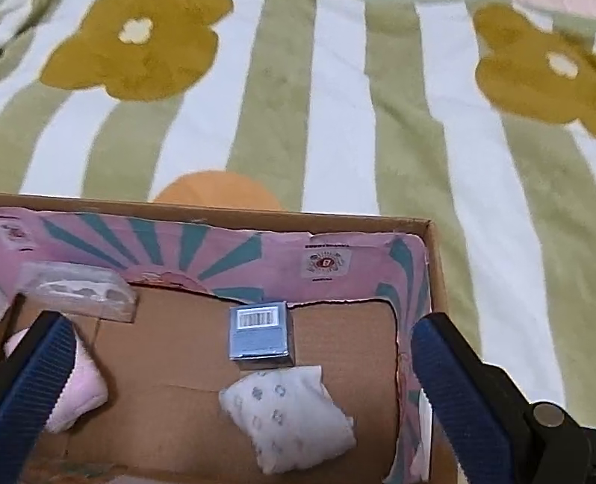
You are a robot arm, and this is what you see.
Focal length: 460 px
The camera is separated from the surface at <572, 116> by 0.431 m.
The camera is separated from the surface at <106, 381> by 0.300 m.
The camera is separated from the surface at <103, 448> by 0.273 m.
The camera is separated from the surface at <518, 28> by 0.520 m.
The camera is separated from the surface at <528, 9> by 0.559 m.
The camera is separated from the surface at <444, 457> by 0.193 m.
